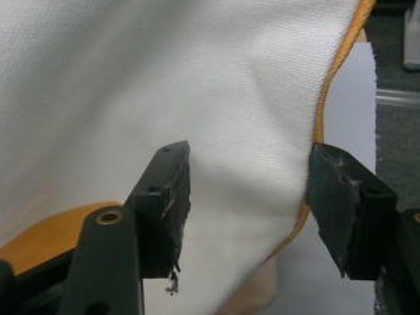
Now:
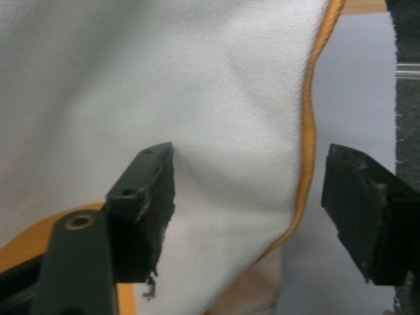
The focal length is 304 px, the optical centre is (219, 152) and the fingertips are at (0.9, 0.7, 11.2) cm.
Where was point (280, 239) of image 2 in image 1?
[285, 241]
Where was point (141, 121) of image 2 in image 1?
[163, 121]
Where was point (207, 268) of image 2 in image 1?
[216, 269]
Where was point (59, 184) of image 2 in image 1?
[74, 182]
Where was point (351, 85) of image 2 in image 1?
[336, 106]
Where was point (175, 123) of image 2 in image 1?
[195, 125]
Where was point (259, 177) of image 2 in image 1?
[269, 182]
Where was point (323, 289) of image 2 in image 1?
[313, 294]
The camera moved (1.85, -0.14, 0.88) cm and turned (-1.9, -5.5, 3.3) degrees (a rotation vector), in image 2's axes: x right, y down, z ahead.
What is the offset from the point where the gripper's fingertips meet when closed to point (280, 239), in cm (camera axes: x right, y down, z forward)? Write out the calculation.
Match in image 1: (285, 241)
Lens distortion: small
Without the rotation = (285, 241) rotated by (1.9, 5.5, -3.3) degrees = (320, 228)
Disparity in x = 320 - 280 = 40 px
Pixels from centre = 320 - 219 = 101 px
Depth = (focal length · move right - pixels from centre · move ahead) / disparity = (304 · 1.85 - 101 · 0.88) / 40 = (562.4 - 88.88) / 40 = 473.52 / 40 = 11.8 cm
Right of the camera = (x - centre x) · depth / focal length = (280 - 219) · 11.8 / 304 = 2.4 cm
Down from the camera = (y - centre y) · depth / focal length = (239 - 152) · 11.8 / 304 = 3.4 cm
Offset = (right, down, depth) - fingertips = (2.4, 3.4, 11.8) - (0.9, 0.7, 11.2) = (1.5, 2.7, 0.6) cm
Between the fingers? no
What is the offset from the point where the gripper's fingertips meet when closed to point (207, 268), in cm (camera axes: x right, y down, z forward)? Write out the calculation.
Match in image 1: (216, 269)
Lens distortion: small
Without the rotation = (216, 269) rotated by (1.9, 5.5, -3.3) degrees = (252, 257)
Disparity in x = 252 - 207 = 45 px
Pixels from centre = 252 - 219 = 33 px
Depth = (focal length · move right - pixels from centre · move ahead) / disparity = (304 · 1.85 - 33 · 0.88) / 45 = (562.4 - 29.04) / 45 = 533.36 / 45 = 11.9 cm
Right of the camera = (x - centre x) · depth / focal length = (207 - 219) · 11.9 / 304 = -0.5 cm
Down from the camera = (y - centre y) · depth / focal length = (268 - 152) · 11.9 / 304 = 4.5 cm
Offset = (right, down, depth) - fingertips = (-0.5, 4.5, 11.9) - (0.9, 0.7, 11.2) = (-1.4, 3.8, 0.7) cm
Between the fingers? no
